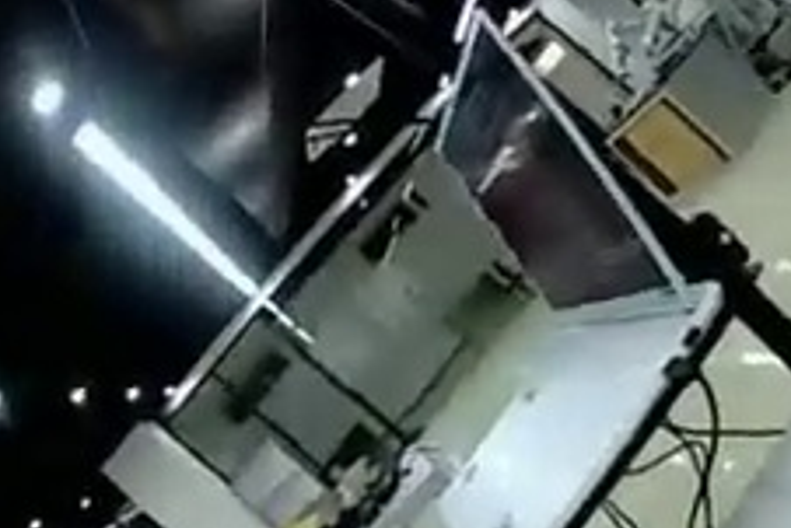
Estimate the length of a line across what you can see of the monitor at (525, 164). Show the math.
Actual size ≈ 22.4 cm
Opposite edges: (460, 71), (621, 300)
Size in pixels = √((621 - 460)² + (300 - 71)²) = 280 px
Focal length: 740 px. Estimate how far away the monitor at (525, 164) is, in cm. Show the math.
Depth = focal length × actual size / size in pixels = 740 × 22.4 / 280 = 59.2 cm
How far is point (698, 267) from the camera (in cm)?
60.1
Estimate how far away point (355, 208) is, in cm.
509.9
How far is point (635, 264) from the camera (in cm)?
49.8
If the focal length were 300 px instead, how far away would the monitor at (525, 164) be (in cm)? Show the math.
Depth = focal length × actual size / size in pixels = 300 × 22.4 / 280 = 24.0 cm
